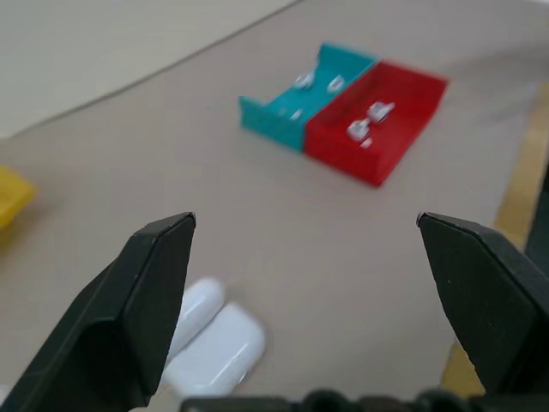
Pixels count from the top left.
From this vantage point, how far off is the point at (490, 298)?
That's 7.0cm.
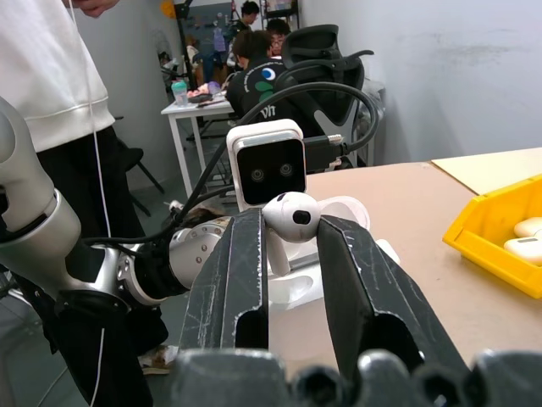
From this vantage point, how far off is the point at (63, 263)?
That's 28.7cm.
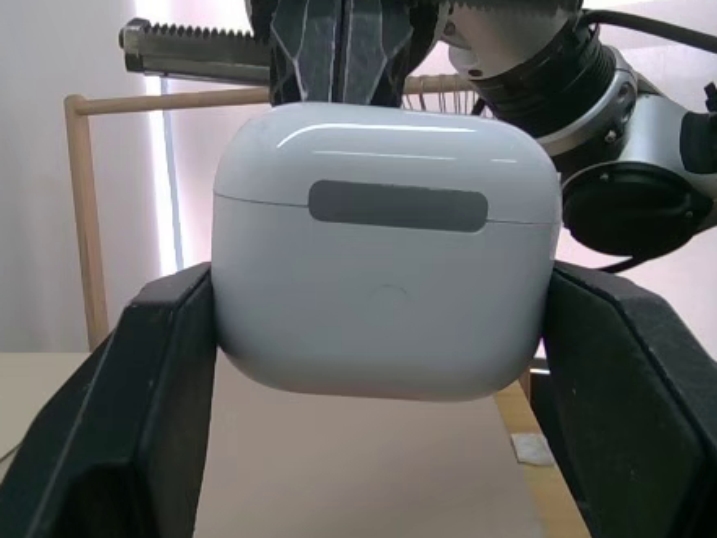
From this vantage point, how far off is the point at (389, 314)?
That's 9.1cm.
